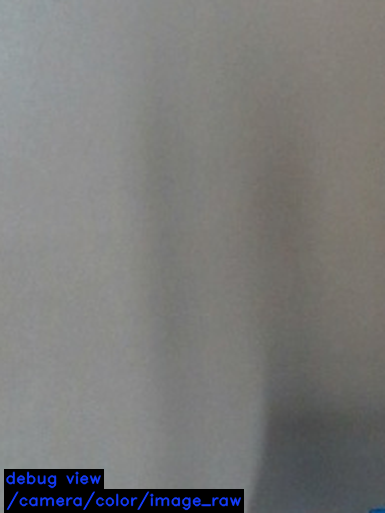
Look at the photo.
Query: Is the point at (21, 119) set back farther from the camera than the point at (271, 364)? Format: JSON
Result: {"value": false}
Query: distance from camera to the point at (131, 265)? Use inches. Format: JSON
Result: {"value_in": 24.3}
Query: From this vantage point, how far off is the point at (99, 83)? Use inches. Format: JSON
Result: {"value_in": 22.8}
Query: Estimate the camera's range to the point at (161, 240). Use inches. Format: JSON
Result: {"value_in": 24.3}
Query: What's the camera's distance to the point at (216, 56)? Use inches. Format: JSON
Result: {"value_in": 23.3}
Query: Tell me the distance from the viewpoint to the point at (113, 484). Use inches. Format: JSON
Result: {"value_in": 25.9}
